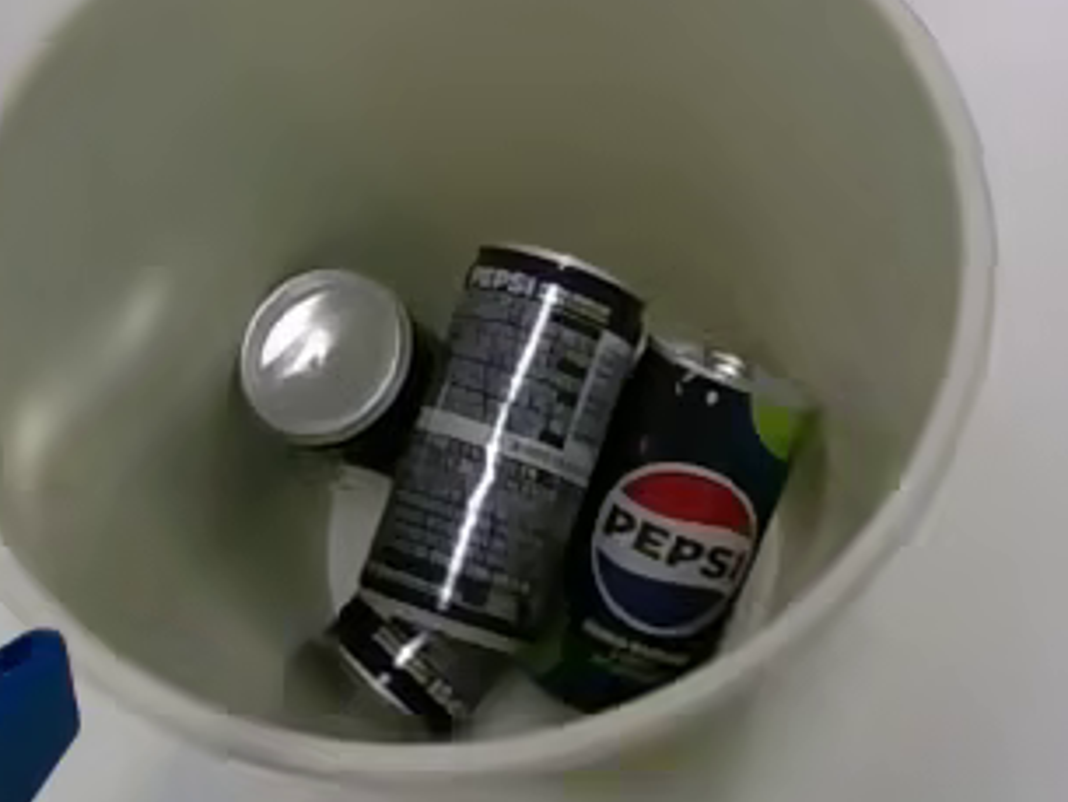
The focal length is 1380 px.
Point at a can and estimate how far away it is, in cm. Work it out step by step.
Pixel: (337, 355)
Edges: (308, 448), (363, 274)
Apparent span = sqrt((363 - 308)^2 + (448 - 274)^2) = 182 px
True span ≈ 5.1 cm
Depth = focal length * true span / apparent span = 1380 * 5.1 / 182 = 38.7 cm
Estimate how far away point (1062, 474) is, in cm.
46.9
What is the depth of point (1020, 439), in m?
0.476
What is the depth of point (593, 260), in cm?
43.2
